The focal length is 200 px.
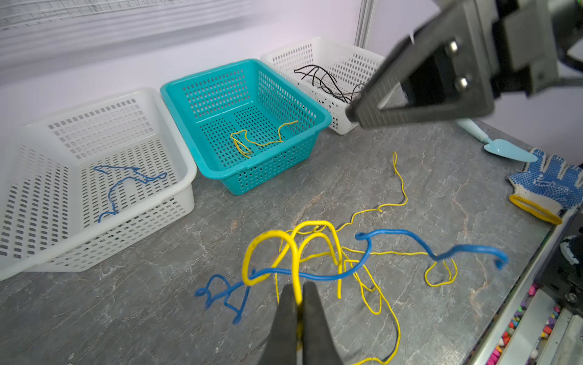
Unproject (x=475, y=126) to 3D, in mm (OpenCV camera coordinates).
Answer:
(453, -125, 515)

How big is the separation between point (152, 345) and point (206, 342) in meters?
0.072

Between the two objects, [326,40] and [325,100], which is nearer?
[325,100]

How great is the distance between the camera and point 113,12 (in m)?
0.415

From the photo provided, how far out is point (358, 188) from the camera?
16.93 inches

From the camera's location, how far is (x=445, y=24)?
0.115 m

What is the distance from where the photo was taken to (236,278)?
32.5 cm

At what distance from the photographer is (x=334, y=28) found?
738 millimetres

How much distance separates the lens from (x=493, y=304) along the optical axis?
0.299 metres

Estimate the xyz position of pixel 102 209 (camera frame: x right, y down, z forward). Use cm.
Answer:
(-37.4, 5.4, 39.7)

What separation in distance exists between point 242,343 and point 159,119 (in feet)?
1.549

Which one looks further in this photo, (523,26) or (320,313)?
(523,26)

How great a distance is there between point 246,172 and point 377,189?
26.7 centimetres

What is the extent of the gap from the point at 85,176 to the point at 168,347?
405 mm

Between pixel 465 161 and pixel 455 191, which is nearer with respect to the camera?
pixel 455 191

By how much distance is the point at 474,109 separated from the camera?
5.04 inches

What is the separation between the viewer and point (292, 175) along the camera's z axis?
1.483 ft
